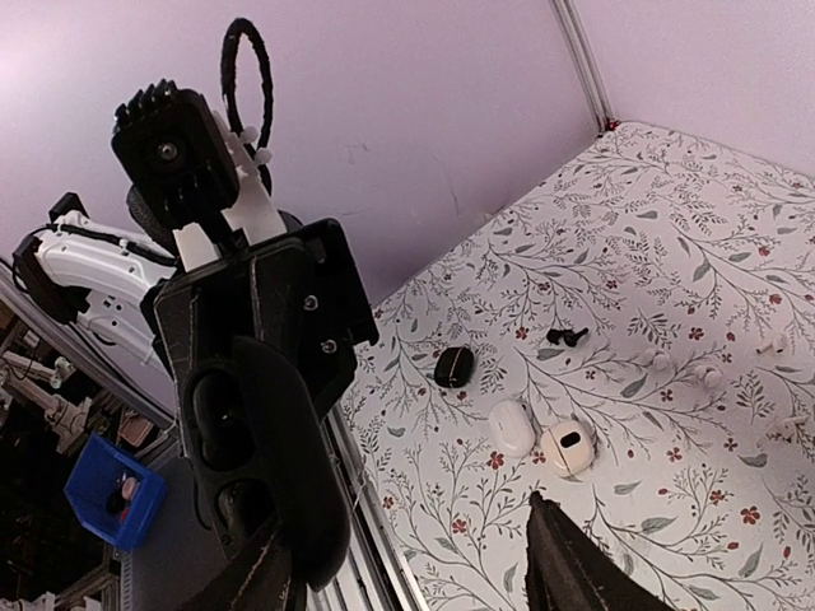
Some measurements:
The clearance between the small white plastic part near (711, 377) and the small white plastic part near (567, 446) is 0.122 metres.
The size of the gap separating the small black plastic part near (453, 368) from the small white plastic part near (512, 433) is 0.071 metres.
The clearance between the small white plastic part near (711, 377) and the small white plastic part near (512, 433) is 0.171 metres.
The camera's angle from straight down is 53°.
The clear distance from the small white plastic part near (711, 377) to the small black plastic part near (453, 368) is 0.252 metres.
